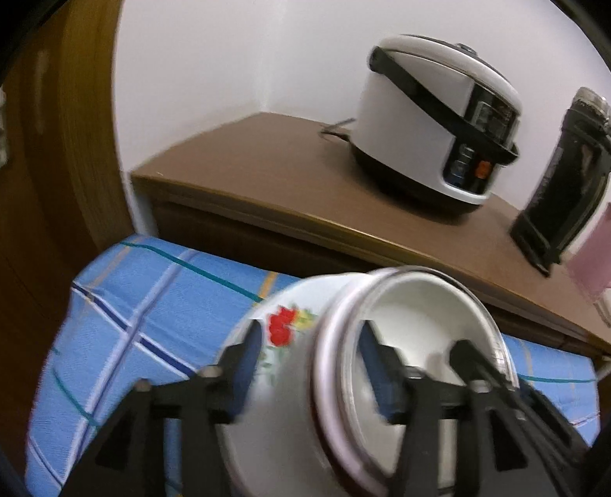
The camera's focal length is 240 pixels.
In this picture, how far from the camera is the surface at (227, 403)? Its depth is about 6.2 cm.
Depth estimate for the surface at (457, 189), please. I'd say 21.5 cm.
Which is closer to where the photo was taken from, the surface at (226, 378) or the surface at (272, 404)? The surface at (226, 378).
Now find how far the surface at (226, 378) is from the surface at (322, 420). My estimate is 3.5 cm.
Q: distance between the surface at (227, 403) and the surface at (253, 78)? approx 53.8 cm
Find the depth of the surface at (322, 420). Its depth is about 5.8 cm.
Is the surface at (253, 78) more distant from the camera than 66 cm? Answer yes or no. No.
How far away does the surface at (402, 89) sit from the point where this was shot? The surface at (402, 89) sits about 18.0 cm away.
